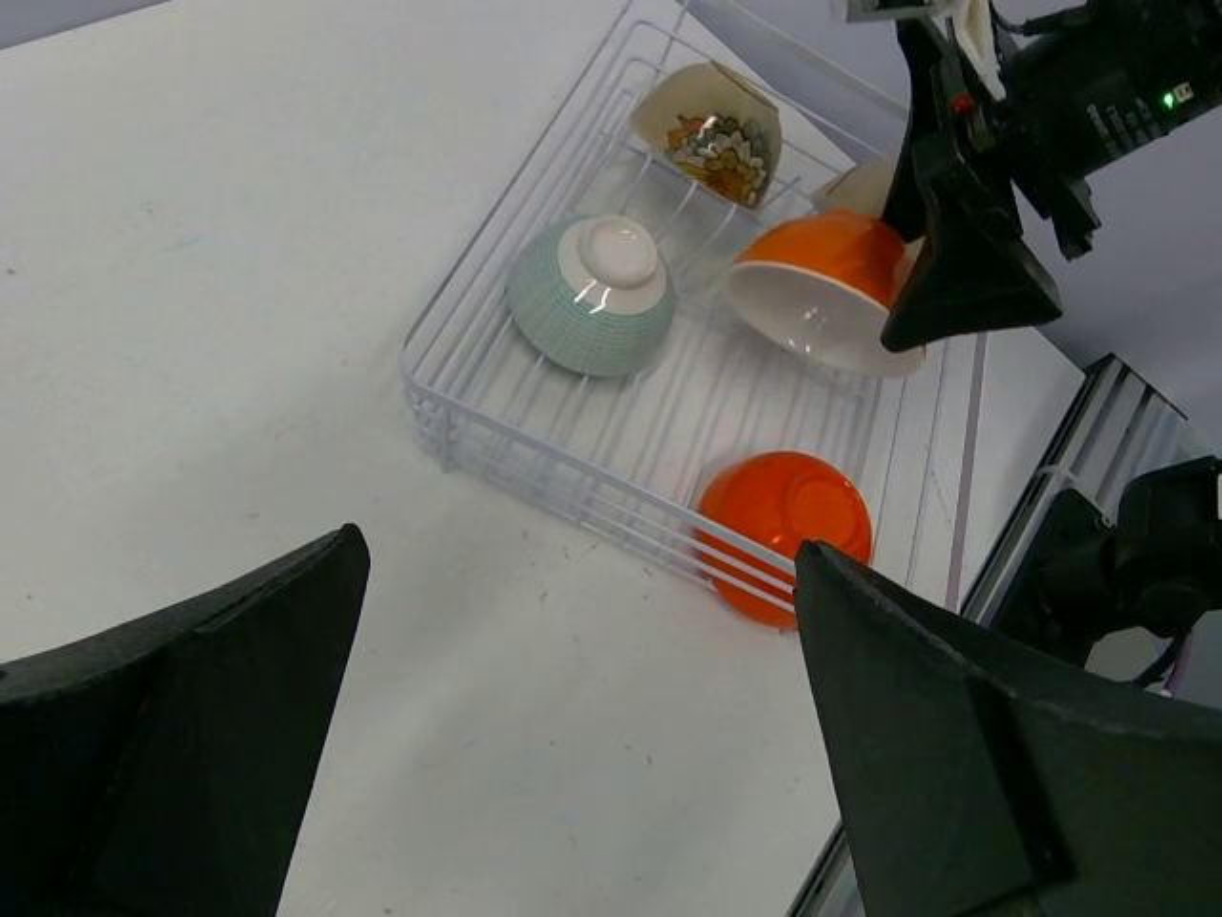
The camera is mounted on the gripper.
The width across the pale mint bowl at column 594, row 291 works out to 101 millimeters.
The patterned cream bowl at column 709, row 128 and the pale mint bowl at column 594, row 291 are 146 millimeters apart.
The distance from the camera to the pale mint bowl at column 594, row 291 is 441 millimeters.
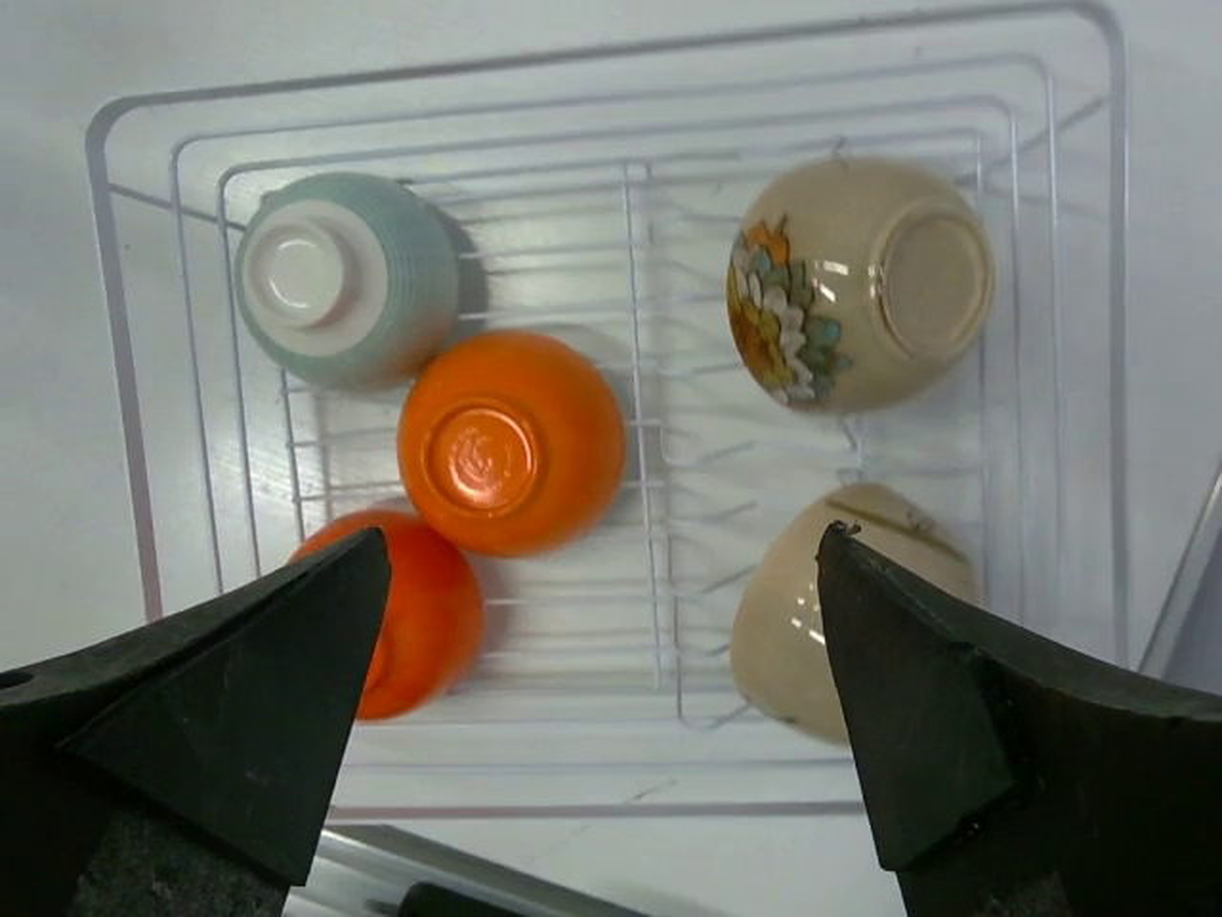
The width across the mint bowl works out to 100 millimeters.
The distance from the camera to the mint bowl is 327 millimeters.
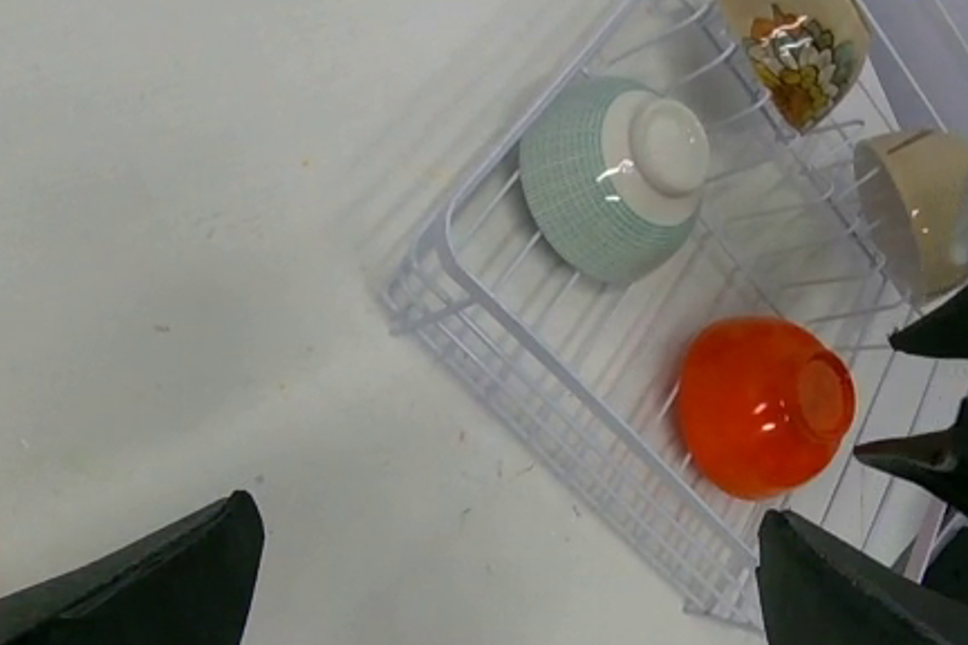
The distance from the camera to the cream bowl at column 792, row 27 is 479 millimeters.
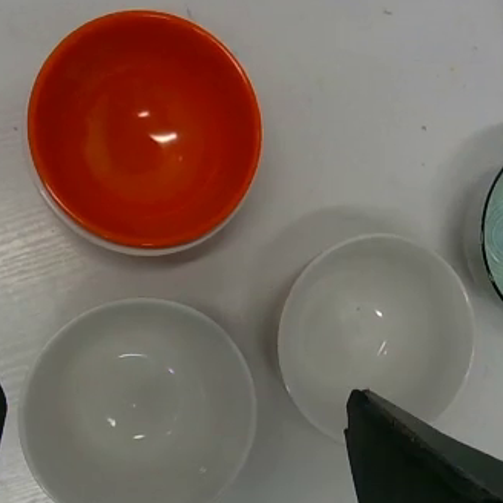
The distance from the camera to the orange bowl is 314 millimeters.
